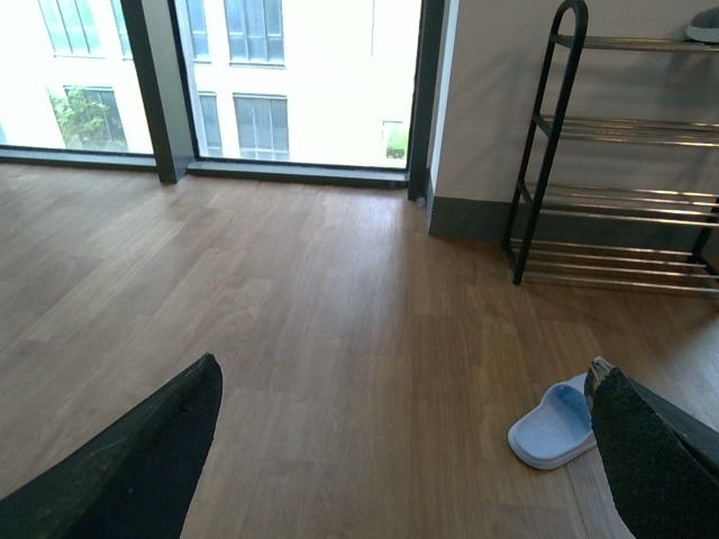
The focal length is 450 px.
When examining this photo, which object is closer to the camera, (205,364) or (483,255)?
(205,364)

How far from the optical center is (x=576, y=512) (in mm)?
592

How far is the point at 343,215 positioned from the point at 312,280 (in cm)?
37.9

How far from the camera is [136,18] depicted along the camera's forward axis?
1377mm

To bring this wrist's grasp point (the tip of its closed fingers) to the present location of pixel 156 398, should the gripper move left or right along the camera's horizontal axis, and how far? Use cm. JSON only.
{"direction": "left", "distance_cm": 4.6}

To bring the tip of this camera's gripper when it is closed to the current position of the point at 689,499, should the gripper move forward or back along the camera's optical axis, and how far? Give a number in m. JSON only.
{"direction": "back", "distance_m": 0.030}

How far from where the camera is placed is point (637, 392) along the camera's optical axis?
0.278ft

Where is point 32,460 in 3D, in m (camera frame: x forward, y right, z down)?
(0.648, -0.477, 0.270)

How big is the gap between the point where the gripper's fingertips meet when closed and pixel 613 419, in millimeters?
44

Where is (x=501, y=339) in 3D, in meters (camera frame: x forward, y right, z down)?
(0.889, 0.283, 0.126)

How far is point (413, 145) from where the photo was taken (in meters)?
1.440

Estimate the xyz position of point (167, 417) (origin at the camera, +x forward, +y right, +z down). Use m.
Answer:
(0.077, -0.033, 0.024)

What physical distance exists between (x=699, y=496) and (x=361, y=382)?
737 millimetres

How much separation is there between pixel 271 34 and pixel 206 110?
38.4 cm

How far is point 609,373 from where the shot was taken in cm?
9.2

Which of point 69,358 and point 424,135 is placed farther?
point 424,135

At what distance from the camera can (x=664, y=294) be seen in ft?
3.363

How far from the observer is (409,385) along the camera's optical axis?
78.3 centimetres

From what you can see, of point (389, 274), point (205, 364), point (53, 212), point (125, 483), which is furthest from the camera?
point (53, 212)

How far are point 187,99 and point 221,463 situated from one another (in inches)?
55.22

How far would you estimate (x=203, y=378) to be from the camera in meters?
0.091

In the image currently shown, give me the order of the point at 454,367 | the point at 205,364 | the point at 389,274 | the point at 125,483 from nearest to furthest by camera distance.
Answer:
1. the point at 125,483
2. the point at 205,364
3. the point at 454,367
4. the point at 389,274

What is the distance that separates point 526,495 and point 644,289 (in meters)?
0.670

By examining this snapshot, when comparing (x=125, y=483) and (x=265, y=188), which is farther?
(x=265, y=188)

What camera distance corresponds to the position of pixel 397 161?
1.766 metres

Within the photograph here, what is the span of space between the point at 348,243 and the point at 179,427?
1154mm

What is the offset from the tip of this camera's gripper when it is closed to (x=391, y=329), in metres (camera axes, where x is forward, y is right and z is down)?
(0.810, 0.057, 0.087)
